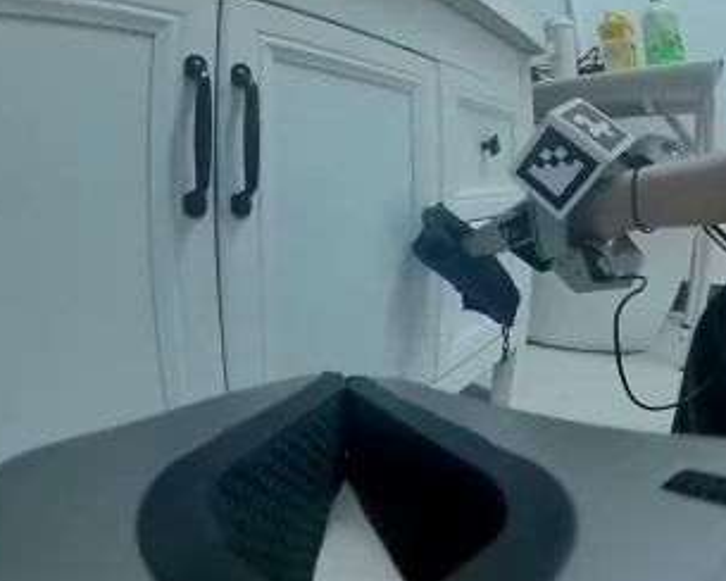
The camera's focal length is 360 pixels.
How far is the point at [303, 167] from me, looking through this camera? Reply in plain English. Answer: I'd say 313 millimetres.
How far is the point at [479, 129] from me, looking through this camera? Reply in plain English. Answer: I'd say 511 millimetres.
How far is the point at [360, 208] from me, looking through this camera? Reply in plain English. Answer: I'd say 373 millimetres.
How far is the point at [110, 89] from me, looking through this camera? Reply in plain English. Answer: I'd say 187 millimetres.
